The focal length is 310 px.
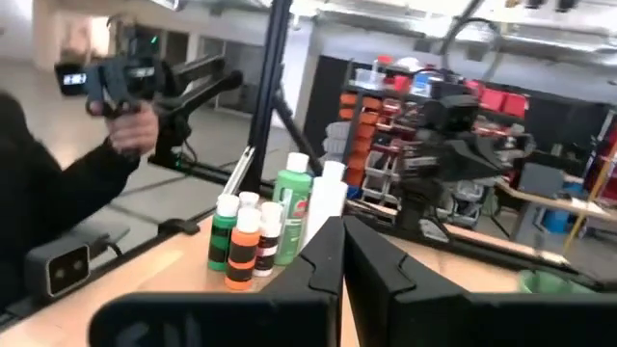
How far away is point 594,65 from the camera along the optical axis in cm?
376.7

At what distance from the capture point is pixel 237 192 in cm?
70.5

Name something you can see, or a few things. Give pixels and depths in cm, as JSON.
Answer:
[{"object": "dark sleeve", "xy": [58, 193], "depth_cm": 66.2}]

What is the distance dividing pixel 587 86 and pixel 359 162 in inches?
132.38

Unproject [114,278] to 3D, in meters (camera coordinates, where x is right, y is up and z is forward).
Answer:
(-0.228, -0.120, 0.363)

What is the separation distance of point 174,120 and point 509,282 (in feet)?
2.534

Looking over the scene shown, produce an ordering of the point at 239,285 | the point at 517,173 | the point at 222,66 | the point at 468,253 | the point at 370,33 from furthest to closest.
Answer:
the point at 370,33, the point at 517,173, the point at 222,66, the point at 468,253, the point at 239,285

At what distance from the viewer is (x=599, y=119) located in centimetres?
367.4

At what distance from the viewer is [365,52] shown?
4.546m

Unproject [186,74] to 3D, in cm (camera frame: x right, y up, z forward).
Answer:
(-29.5, 24.1, 74.7)

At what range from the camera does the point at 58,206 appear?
26.29 inches

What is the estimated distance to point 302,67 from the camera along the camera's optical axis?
14.368ft

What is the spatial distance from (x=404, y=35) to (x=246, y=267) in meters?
4.737

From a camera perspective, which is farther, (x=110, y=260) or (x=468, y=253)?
(x=468, y=253)

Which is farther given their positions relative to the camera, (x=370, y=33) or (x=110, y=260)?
(x=370, y=33)

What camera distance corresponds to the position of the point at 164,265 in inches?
15.93

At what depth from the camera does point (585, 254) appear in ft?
10.027

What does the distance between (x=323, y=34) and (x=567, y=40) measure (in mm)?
3077
